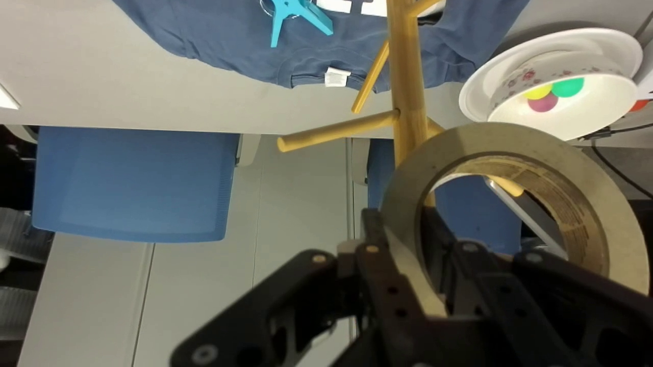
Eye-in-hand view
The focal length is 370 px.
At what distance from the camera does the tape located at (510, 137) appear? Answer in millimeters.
171 millimeters.
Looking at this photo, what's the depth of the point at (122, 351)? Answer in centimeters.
156.5 centimeters.
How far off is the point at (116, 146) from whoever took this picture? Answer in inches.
37.4 inches.
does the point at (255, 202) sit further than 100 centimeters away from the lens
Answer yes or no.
Yes.
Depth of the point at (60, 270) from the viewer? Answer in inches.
65.6 inches.
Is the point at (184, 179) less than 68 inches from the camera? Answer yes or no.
Yes.
